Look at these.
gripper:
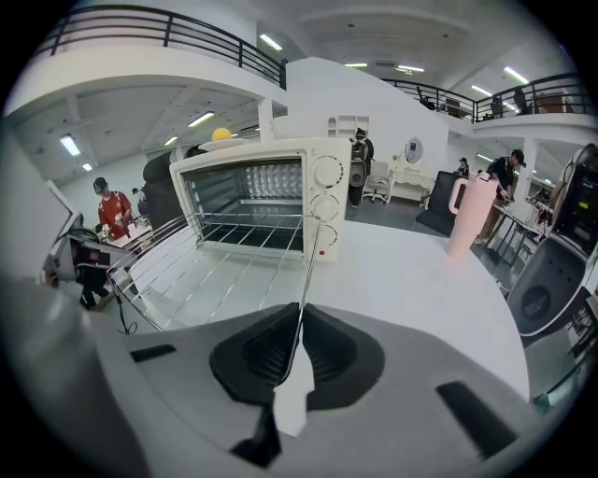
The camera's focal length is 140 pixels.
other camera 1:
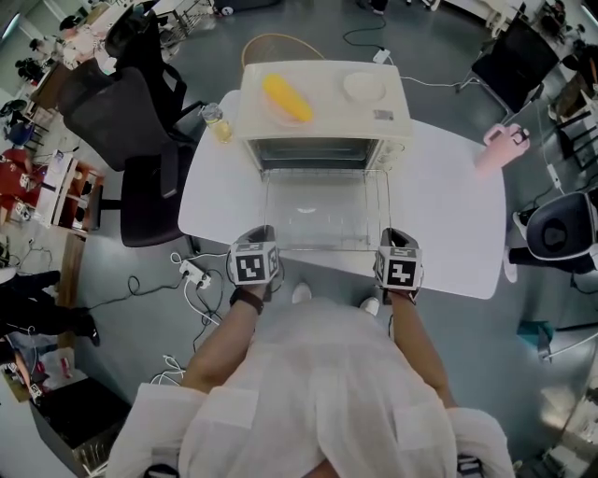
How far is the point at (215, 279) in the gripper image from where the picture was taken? 297 millimeters
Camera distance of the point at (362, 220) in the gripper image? 2325 millimeters
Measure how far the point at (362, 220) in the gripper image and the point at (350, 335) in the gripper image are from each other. 2524 millimeters
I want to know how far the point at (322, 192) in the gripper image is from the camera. 239 millimeters
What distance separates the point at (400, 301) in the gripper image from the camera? 239 millimeters
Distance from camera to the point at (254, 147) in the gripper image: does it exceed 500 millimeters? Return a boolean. false
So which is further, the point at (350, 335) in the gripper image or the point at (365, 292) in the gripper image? the point at (365, 292) in the gripper image
